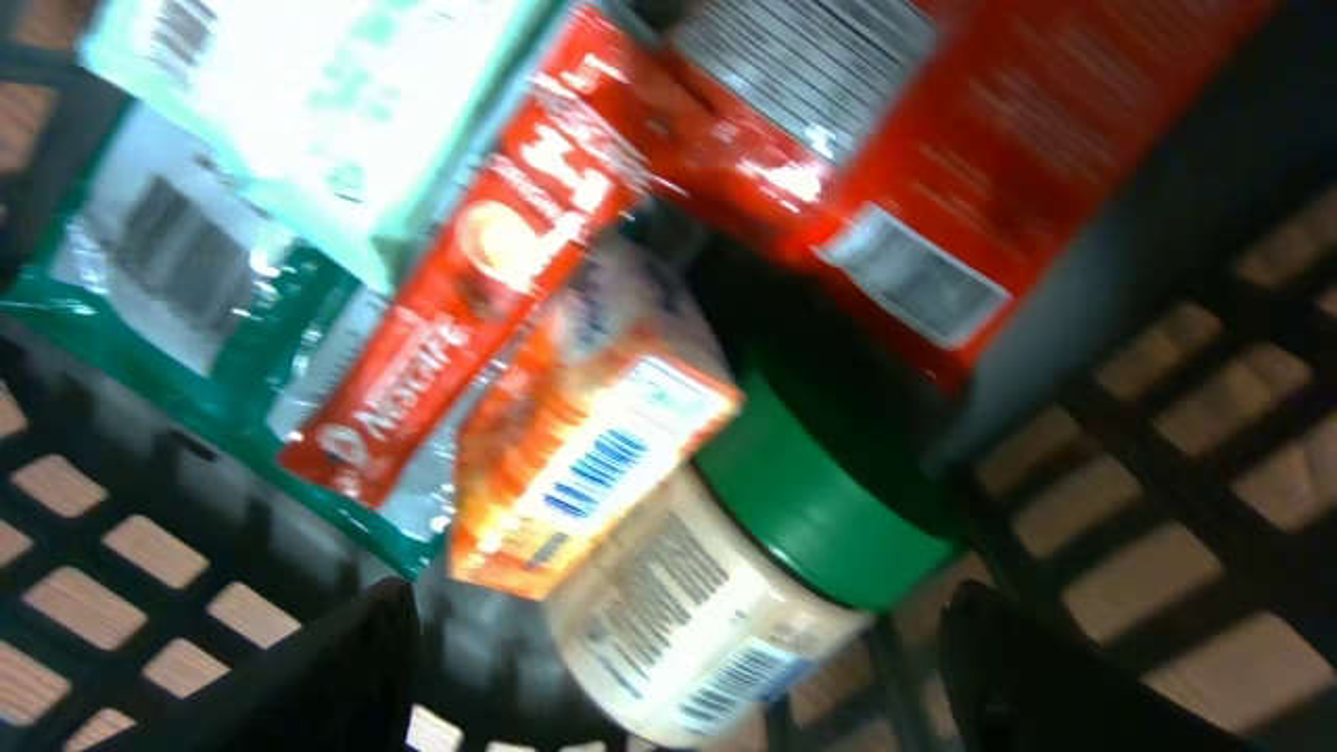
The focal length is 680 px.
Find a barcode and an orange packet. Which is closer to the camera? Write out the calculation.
Barcode: at (926, 289), depth ≈ 15.4 cm
Orange packet: at (615, 395), depth ≈ 13.1 cm
Depths: 13.1 < 15.4
Closer to the camera: orange packet
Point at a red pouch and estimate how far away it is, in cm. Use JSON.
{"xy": [600, 124], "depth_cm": 14.0}
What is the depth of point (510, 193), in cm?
14.8
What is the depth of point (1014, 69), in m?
0.13
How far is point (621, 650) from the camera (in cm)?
14.9
